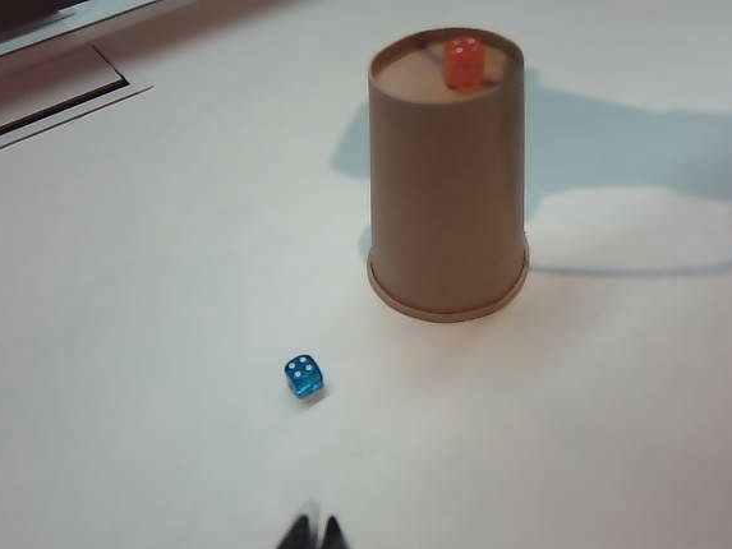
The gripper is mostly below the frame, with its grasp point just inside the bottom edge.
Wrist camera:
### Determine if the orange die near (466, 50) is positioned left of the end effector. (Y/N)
N

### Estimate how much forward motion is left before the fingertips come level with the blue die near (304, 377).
approximately 4.5 inches

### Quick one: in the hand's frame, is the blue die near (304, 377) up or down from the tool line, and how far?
down: 2.0 inches

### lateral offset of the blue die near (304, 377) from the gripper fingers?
left: 0.7 inches

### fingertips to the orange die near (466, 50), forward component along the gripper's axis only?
approximately 5.6 inches

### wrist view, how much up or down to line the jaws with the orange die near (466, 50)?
up: 2.4 inches

